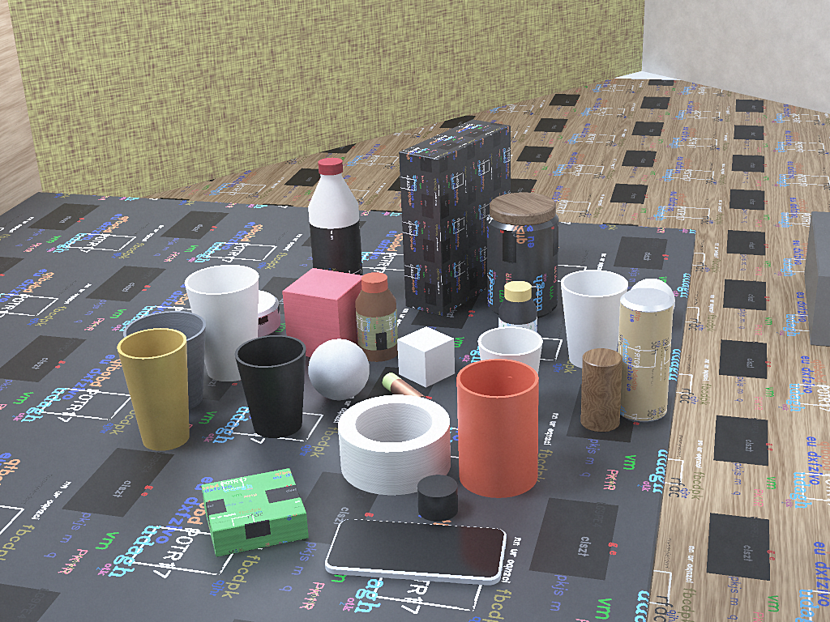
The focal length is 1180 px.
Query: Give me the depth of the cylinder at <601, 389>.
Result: 1.19 m
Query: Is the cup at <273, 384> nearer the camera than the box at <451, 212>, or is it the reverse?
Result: the cup
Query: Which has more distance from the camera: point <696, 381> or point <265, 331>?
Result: point <696, 381>
